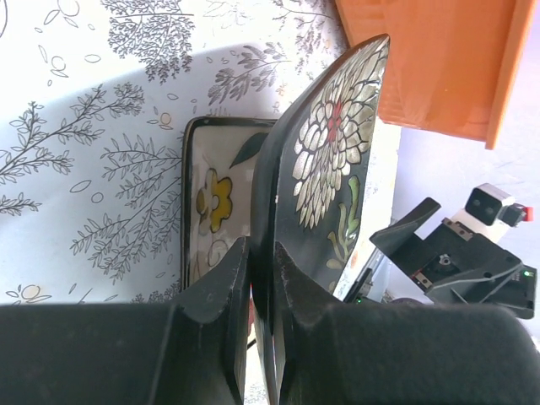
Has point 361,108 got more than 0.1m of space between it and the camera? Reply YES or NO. YES
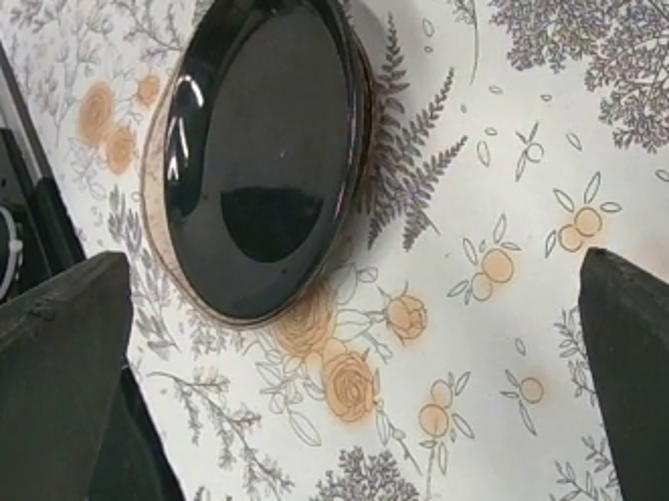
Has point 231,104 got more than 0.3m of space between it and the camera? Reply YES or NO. YES
